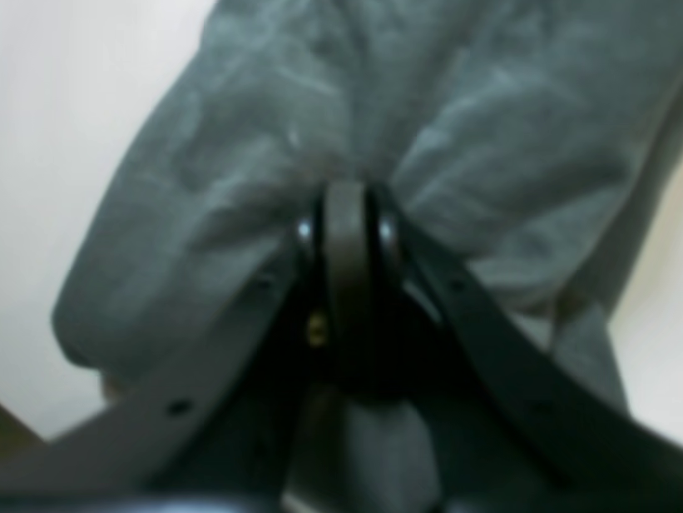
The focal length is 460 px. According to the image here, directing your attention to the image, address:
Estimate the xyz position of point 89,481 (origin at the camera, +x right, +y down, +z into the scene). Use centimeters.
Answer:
(-2.5, 2.3, 4.7)

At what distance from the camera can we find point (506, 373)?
0.207 feet

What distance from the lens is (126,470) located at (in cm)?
4.8

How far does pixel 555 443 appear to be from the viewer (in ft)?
0.166

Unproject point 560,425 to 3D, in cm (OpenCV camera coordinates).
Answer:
(2.6, 2.0, 5.3)

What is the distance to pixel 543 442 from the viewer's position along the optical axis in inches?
2.00

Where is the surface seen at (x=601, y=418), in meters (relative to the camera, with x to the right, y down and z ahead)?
(0.032, 0.020, 0.054)

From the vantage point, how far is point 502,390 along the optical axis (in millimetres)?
60

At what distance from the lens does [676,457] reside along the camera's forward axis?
48 millimetres

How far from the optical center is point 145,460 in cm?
5.0

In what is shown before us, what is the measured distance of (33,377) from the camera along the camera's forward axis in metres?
0.167

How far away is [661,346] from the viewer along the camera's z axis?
131 mm
